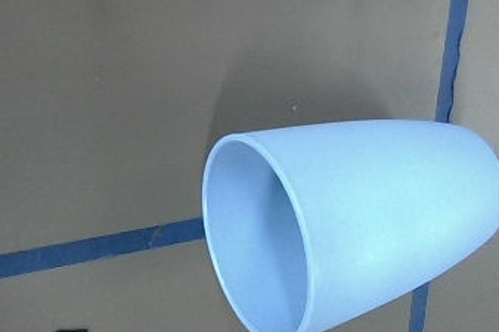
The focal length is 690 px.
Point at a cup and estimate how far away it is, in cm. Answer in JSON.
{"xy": [329, 219], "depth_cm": 22.2}
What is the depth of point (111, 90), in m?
0.251
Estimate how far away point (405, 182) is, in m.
0.243
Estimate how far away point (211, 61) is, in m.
0.263
